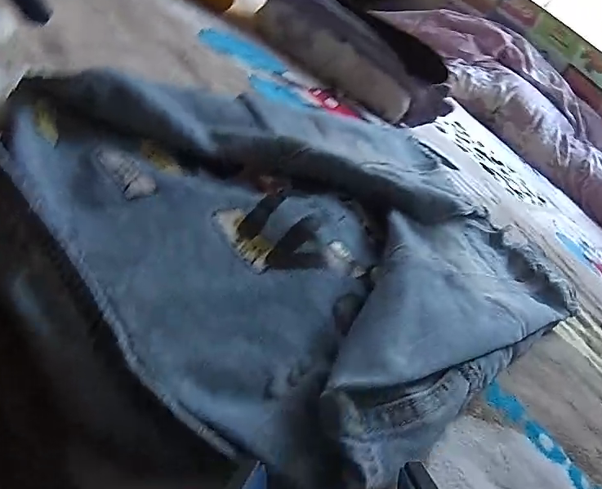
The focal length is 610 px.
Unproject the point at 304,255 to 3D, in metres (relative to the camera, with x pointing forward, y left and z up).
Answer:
(0.270, -0.001, -0.005)

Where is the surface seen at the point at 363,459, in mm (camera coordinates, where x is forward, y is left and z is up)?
(177, -19, -66)

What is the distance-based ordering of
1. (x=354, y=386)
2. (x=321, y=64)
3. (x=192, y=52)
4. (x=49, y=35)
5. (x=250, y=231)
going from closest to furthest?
(x=354, y=386), (x=250, y=231), (x=49, y=35), (x=192, y=52), (x=321, y=64)

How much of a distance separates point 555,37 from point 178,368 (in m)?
2.04

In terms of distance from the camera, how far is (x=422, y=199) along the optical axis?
0.37 metres

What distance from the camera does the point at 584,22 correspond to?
188.3cm

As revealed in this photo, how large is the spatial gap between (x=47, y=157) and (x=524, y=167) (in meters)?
1.27

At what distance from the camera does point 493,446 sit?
249 mm

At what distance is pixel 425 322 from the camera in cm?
25.0

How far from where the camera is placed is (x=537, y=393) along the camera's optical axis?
1.074ft

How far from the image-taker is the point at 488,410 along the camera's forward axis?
10.74 inches

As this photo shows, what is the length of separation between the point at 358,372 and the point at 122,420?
8.2 cm

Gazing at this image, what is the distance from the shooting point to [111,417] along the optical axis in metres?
0.17

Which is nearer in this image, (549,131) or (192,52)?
(192,52)

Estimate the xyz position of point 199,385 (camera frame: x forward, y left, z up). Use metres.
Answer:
(0.184, 0.032, -0.043)

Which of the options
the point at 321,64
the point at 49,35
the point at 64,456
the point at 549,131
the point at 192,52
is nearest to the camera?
the point at 64,456

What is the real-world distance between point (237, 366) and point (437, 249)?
18.3 centimetres

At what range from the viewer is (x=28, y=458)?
0.15 m

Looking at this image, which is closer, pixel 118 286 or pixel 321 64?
pixel 118 286

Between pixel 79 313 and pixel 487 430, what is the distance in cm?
18.3

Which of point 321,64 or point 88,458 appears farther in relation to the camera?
point 321,64

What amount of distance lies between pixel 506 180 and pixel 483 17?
1.27m

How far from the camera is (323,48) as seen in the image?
692 mm
